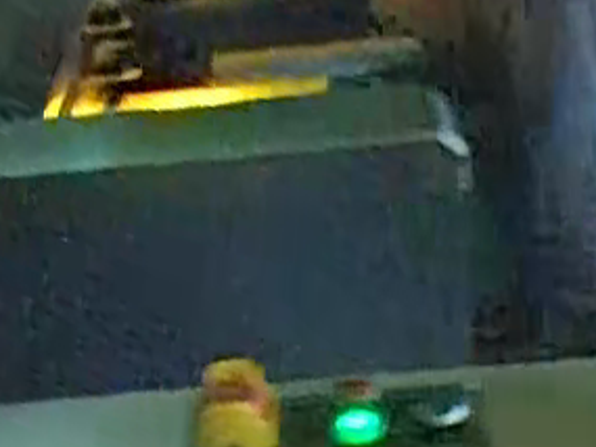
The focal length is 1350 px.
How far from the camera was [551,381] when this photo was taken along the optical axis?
0.93 metres

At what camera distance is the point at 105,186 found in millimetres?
1267

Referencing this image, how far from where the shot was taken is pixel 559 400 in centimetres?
95.5

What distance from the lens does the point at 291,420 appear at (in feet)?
2.71

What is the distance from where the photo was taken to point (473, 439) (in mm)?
847

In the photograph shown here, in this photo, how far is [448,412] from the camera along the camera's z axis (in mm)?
839

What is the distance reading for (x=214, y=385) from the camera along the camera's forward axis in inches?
33.38
